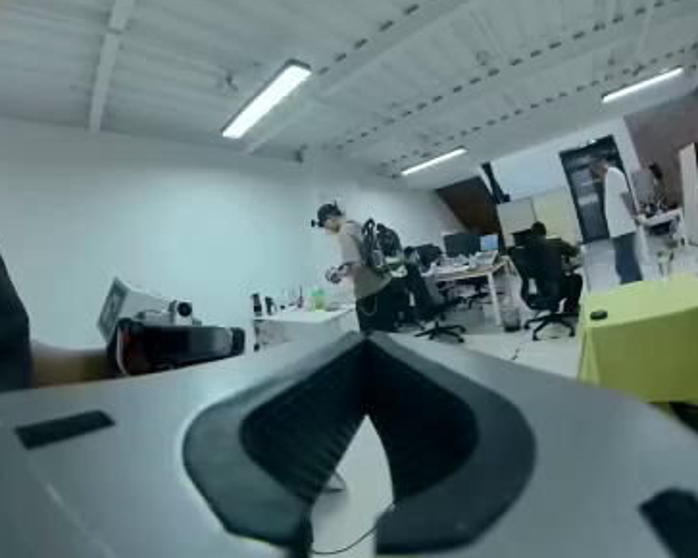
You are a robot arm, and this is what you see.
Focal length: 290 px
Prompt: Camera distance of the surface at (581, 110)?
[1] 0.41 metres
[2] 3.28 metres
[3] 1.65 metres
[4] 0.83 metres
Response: [2]

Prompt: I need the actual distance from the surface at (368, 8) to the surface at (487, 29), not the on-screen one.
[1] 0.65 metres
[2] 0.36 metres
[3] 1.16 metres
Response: [3]

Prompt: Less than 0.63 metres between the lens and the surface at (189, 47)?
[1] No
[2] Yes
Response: [1]

